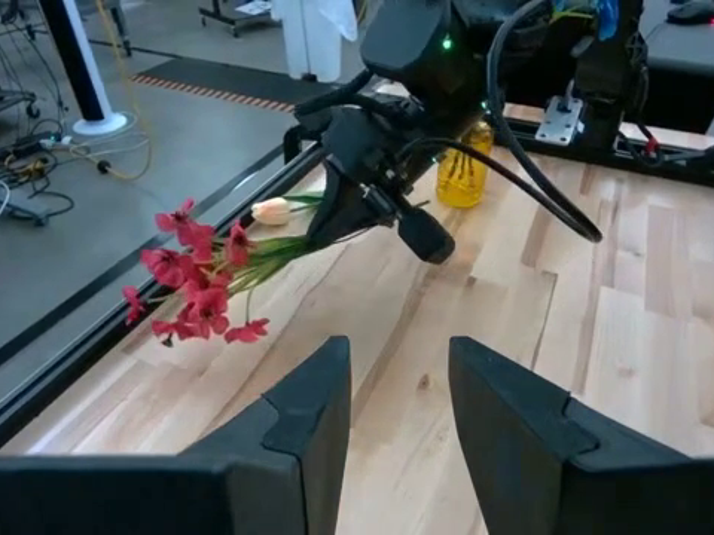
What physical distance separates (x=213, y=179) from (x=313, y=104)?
2.066 meters

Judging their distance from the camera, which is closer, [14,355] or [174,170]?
[14,355]

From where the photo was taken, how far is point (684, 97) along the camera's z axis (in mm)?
888

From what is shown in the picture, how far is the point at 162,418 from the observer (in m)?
0.389

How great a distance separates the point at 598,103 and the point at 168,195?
2.007 metres

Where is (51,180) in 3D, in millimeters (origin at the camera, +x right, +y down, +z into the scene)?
(-1512, -431, 2374)

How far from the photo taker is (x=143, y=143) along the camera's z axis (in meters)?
2.669

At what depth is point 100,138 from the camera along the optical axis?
271.7cm

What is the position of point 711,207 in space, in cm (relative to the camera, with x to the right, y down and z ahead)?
(45.8, -7.8, 61.5)

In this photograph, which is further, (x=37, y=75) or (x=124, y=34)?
(x=124, y=34)

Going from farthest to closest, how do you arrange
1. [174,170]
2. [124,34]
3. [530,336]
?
[124,34]
[174,170]
[530,336]

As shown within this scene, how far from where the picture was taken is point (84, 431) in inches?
14.97

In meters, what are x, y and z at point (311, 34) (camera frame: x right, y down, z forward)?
(-0.297, -1.530, 3.167)

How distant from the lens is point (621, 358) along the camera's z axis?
432mm

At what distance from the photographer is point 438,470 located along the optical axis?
0.354 meters

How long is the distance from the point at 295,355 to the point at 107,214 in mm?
2029

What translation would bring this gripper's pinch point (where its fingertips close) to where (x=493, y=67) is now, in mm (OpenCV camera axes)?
(87, -163, 233)

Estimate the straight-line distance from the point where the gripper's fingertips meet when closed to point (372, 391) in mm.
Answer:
311

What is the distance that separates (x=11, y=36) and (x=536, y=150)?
445.0 centimetres

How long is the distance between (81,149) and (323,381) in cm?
300.4

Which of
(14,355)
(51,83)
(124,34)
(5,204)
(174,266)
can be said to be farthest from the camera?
(124,34)

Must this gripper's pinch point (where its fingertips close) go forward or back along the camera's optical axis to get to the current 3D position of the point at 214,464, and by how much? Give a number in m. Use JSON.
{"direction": "back", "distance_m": 0.074}

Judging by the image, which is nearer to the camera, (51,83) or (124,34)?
(51,83)

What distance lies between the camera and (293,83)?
10.958 ft

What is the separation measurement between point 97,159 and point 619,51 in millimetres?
2549

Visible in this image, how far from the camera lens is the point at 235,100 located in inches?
122.87

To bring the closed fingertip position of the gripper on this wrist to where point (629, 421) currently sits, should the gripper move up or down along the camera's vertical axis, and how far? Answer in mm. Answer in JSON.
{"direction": "down", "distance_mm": 104}
